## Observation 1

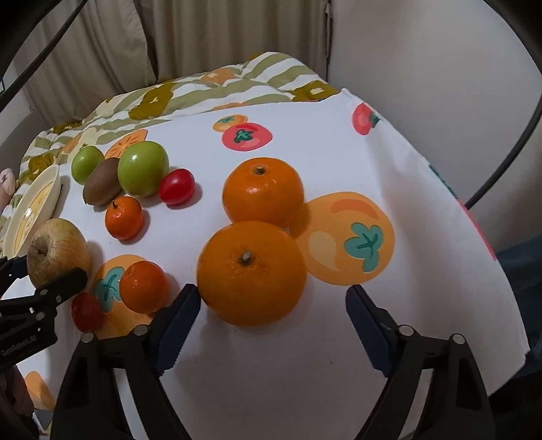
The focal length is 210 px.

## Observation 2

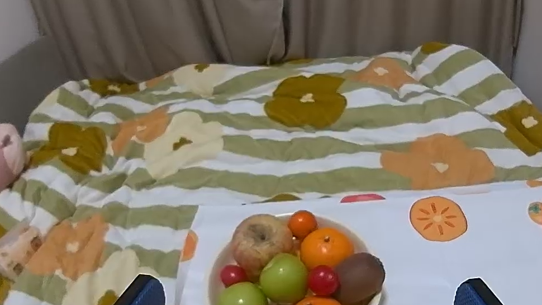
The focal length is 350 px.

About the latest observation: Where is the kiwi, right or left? right
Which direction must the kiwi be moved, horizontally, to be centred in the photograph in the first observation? right
